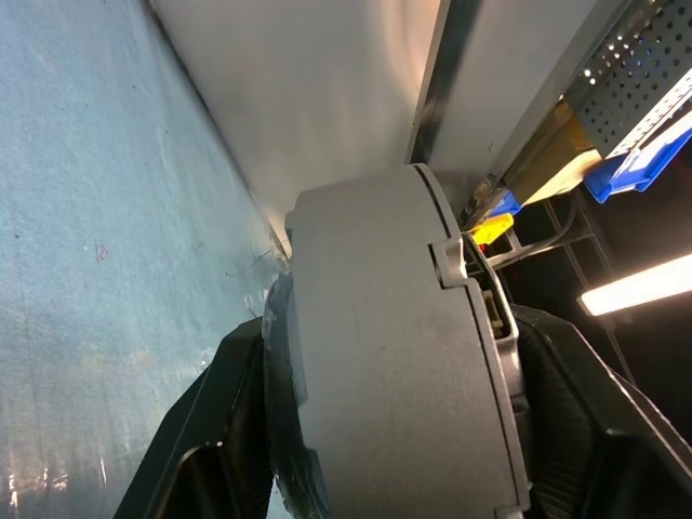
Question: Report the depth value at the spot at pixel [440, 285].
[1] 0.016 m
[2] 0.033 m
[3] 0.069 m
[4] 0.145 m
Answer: 3

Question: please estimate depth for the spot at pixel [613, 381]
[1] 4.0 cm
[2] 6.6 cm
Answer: 2

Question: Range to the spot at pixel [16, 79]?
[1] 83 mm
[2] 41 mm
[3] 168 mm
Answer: 3

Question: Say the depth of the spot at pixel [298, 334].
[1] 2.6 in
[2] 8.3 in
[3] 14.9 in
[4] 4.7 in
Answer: 1

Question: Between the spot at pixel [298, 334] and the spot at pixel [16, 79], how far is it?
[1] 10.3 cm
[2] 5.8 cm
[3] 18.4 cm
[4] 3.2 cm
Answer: 3

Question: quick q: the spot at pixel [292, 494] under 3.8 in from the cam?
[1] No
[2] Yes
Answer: 2

